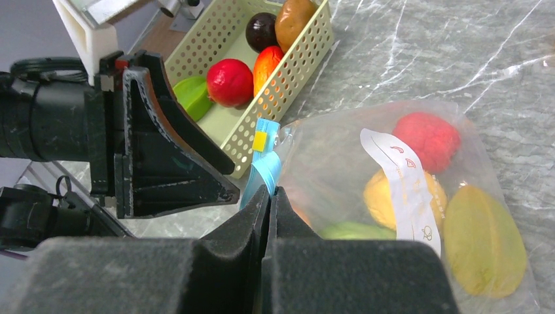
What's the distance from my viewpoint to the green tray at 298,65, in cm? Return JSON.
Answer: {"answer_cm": 40.0}
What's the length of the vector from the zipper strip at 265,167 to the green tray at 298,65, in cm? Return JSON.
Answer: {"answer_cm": 29.2}
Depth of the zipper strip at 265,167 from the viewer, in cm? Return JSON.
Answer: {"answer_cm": 14.2}
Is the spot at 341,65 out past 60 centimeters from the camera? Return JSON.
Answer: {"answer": false}
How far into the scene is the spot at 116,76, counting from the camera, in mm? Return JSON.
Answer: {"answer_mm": 166}
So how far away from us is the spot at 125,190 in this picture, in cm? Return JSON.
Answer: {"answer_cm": 18.1}
